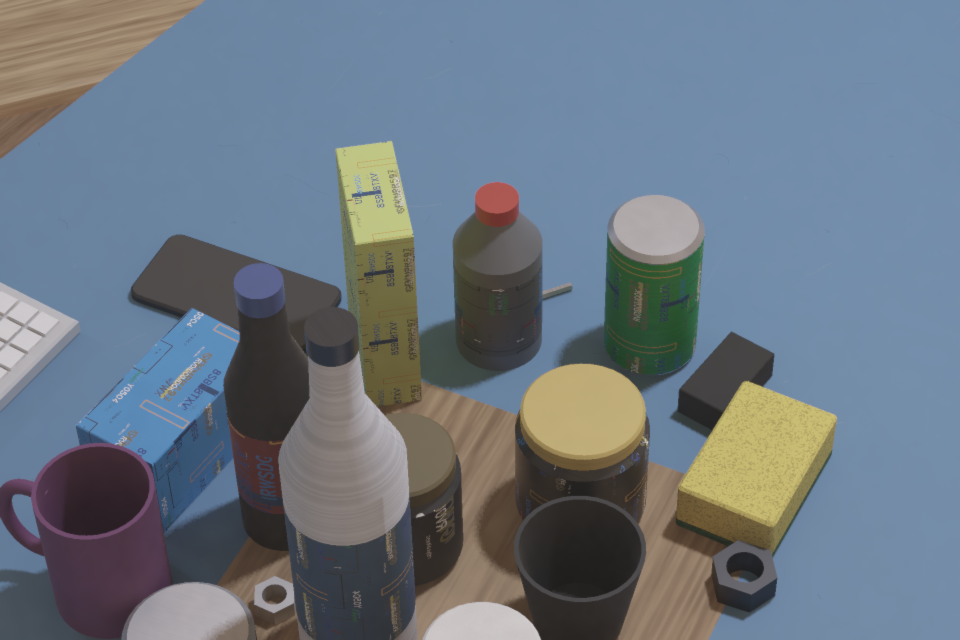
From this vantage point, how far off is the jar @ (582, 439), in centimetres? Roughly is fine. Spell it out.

One hundred fifty-six centimetres.

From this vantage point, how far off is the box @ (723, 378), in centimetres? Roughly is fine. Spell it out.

One hundred sixty-nine centimetres.

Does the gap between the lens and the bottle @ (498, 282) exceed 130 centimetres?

Yes.

